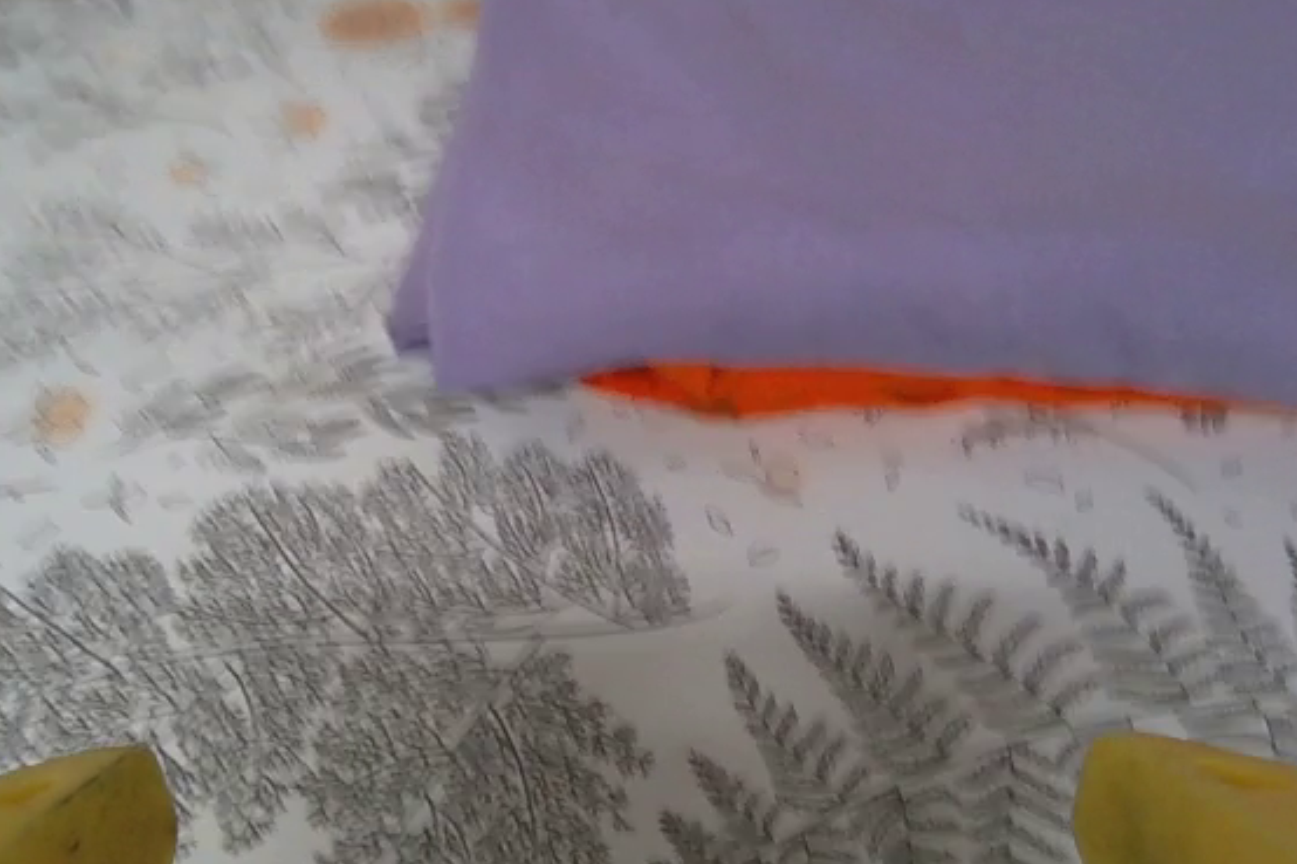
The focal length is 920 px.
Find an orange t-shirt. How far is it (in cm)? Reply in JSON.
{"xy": [888, 389], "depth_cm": 21.3}
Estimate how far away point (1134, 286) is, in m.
0.187
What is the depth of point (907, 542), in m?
0.196
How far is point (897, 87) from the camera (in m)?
0.231
